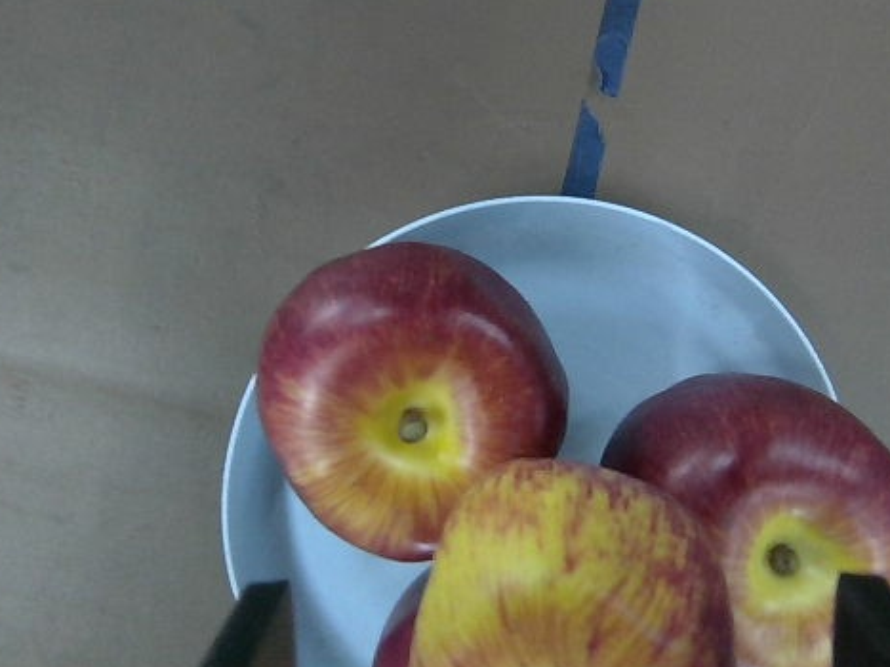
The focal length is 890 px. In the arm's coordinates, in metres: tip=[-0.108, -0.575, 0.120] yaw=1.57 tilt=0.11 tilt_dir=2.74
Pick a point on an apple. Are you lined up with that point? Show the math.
Apple: pixel (410, 374)
Going straight down, the gripper lands at: (559, 601)
Offset right in the image ≈ -0.029 m
Offset up in the image ≈ 0.038 m
Image right, in the arm's axes = (cos(yaw), sin(yaw)) = (cos(1.57), sin(1.57)) = (0.001, 1.000)
Image up, in the arm's axes = (-sin(yaw), cos(yaw)) = (-1.000, 0.001)
Move = offset right × image right + offset up × image up = -0.029 × (0.001, 1.000) + 0.038 × (-1.000, 0.001) = (-0.038, -0.029) m
Target = tip + move = (-0.108, -0.575) + (-0.038, -0.029) = (-0.146, -0.604) m
Length of the move = √((-0.038)² + (-0.029)²) = 0.048 m
Lined up (within 0.02 m)? 0.048 ≥ 0.02, so no
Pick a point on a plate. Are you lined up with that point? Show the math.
Plate: pixel (645, 307)
Going straight down, the gripper lands at: (559, 601)
Offset right in the image ≈ 0.037 m
Offset up in the image ≈ 0.050 m
Image right, in the arm's axes = (cos(yaw), sin(yaw)) = (cos(1.57), sin(1.57)) = (0.001, 1.000)
Image up, in the arm's axes = (-sin(yaw), cos(yaw)) = (-1.000, 0.001)
Move = offset right × image right + offset up × image up = 0.037 × (0.001, 1.000) + 0.050 × (-1.000, 0.001) = (-0.050, 0.037) m
Target = tip + move = (-0.108, -0.575) + (-0.050, 0.037) = (-0.158, -0.538) m
Length of the move = √((-0.050)² + 0.037²) = 0.062 m
Lined up (within 0.02 m)? 0.062 ≥ 0.02, so no
